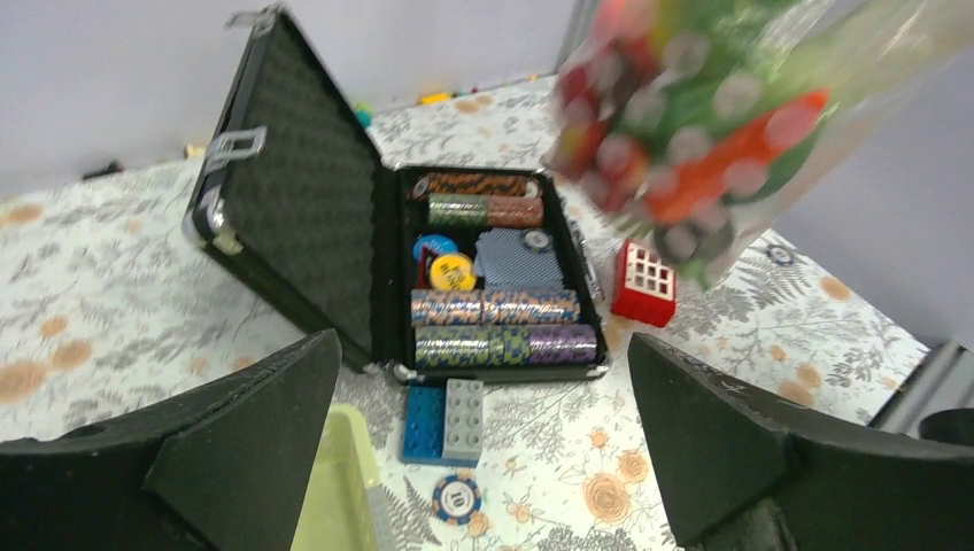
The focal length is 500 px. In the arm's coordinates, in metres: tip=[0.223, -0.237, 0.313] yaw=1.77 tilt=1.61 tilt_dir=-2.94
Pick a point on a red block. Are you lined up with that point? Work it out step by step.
Red block: pixel (643, 301)
Going straight down, the gripper lands: below the picture
Offset right in the picture: about 0.223 m
Offset up in the picture: about 0.264 m
Picture right, in the arm's axes = (cos(yaw), sin(yaw)) = (cos(1.77), sin(1.77)) = (-0.198, 0.980)
Picture up, in the arm's axes = (-sin(yaw), cos(yaw)) = (-0.980, -0.198)
Move = offset right * picture right + offset up * picture up = 0.223 * (-0.198, 0.980) + 0.264 * (-0.980, -0.198) = (-0.303, 0.166) m
New position = tip + move = (0.223, -0.237) + (-0.303, 0.166) = (-0.080, -0.071) m
Distance to move = sqrt((-0.303)^2 + 0.166^2) = 0.345 m
Lined up (within 0.02 m)? 0.345 >= 0.02, so no
